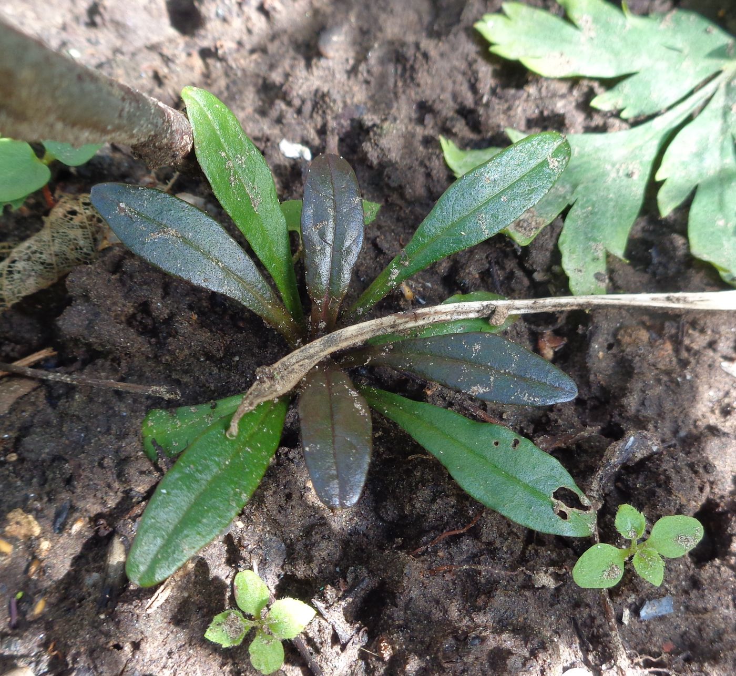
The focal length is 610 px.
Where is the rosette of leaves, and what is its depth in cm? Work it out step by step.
Location: (330, 381)
Edges: (91, 198), (588, 503)
Size in the image = √((588 − 91)² + (503 − 198)²) = 583 px
Actual size ≈ 11.6 cm
Distance = focal length × actual size ÷ size in the image = 610 × 11.6 ÷ 583 = 12.1 cm
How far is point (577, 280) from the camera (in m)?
0.14
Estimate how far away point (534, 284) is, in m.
0.15
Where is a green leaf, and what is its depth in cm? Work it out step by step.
Location: (244, 186)
Edges: (193, 86), (301, 316)
Size in the image = √((301 − 193)² + (316 − 86)²) = 254 px
Actual size ≈ 5.2 cm
Distance = focal length × actual size ÷ size in the image = 610 × 5.2 ÷ 254 = 12.5 cm
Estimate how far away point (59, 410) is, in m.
0.13
